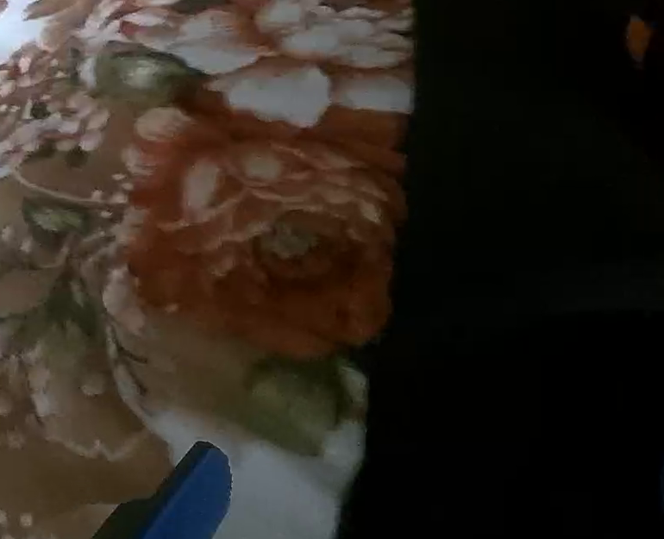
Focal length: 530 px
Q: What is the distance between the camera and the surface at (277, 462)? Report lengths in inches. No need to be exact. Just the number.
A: 6
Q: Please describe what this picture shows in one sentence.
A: The picture shows a dimly lit surface with a large floral print on the left, a very dark area on the right, and a blue and black object protruding from the bottom edge.
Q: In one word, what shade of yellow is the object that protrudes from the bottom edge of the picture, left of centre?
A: Blue
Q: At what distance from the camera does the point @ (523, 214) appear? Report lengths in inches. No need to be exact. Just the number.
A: 7
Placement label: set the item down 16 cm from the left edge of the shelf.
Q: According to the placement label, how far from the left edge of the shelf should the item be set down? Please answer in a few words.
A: 16 cm
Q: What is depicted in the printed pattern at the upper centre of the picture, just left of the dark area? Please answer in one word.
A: Flowers
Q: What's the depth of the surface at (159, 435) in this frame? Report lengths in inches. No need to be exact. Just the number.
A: 6
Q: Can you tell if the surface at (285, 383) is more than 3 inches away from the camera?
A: Yes
